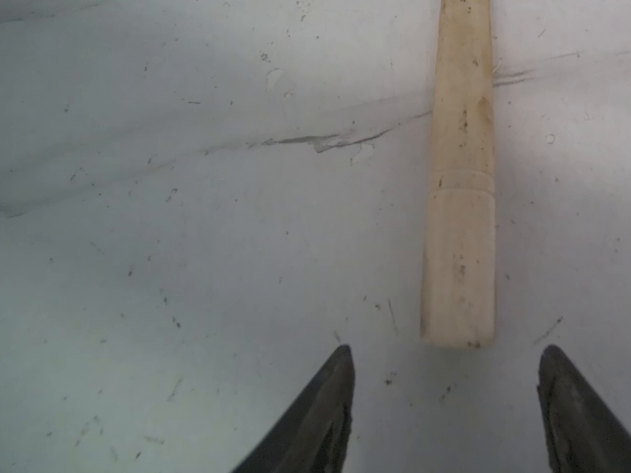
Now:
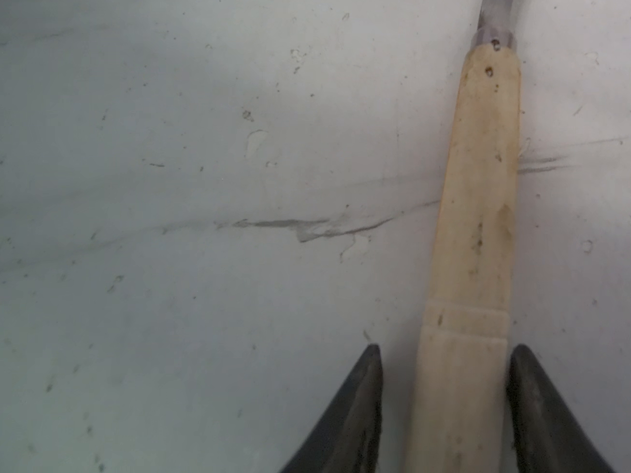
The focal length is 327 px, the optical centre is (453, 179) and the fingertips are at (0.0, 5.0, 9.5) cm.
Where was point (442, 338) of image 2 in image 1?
[443, 194]
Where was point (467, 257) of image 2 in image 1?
[457, 135]
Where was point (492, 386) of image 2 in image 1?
[483, 223]
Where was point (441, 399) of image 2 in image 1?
[445, 233]
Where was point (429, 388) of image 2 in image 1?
[436, 229]
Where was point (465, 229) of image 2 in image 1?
[453, 116]
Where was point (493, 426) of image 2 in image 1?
[486, 249]
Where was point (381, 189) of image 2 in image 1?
[380, 107]
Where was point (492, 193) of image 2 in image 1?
[472, 88]
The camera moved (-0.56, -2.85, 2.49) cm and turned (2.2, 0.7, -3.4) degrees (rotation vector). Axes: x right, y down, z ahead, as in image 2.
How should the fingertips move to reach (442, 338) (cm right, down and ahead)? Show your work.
Match in image 1: (443, 194)
Lens distortion: small
Without the rotation = (443, 194) rotated by (-2.2, -0.7, 3.4) degrees = (438, 206)
Parallax in y = 206 − 338 = -132 px
Pixels from centre = 206 − 179 = 27 px
Depth = (focal length × move down − pixels from centre × move ahead) / parallax = (327 × (-2.85) − 27 × 2.49) / (-132) = (-931.95 − 67.23) / (-132) = -999.18 / (-132) = 7.6 cm
Right of the camera ≈ -0.2 cm
Down from the camera ≈ 3.5 cm
Offset = (right, down, depth) − fingertips = (-0.2, 3.5, 7.6) − (0.0, 5.0, 9.5) = (-0.2, -1.5, -1.9) cm
Is that point where the fingertips would close? no
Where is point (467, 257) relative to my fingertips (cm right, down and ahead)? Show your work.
Match in image 1: (457, 135)
Lens distortion: small, but non-square pixels can throw off triangulation
Depth by eye ≈ 8.9 cm
Right of the camera = (x − centre x) × depth / focal length = (467 − 453) × 8.9 / 327 = 0.4 cm
Down from the camera = (y − centre y) × depth / focal length = (257 − 179) × 8.9 / 327 = 2.1 cm
Offset = (right, down, depth) − fingertips = (0.4, 2.1, 8.9) − (0.0, 5.0, 9.5) = (0.4, -2.9, -0.6) cm
Is that point where the fingertips would close? no
